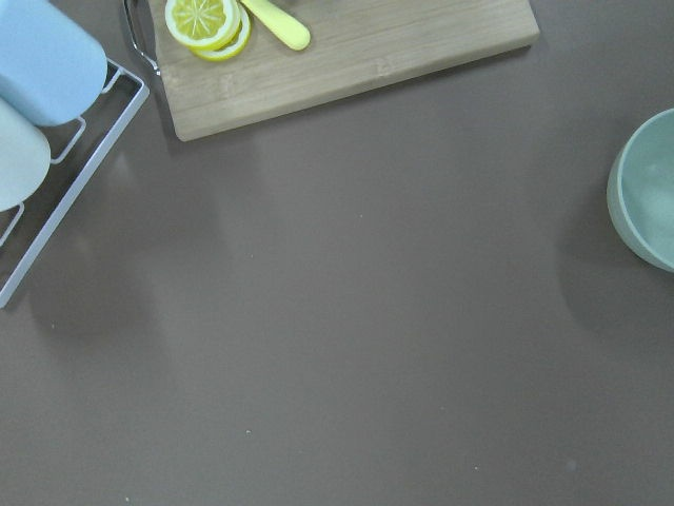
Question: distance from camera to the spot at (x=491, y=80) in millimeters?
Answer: 438 mm

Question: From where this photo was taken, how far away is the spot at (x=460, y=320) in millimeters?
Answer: 412 mm

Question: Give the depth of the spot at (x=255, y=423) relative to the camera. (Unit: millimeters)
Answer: 402 mm

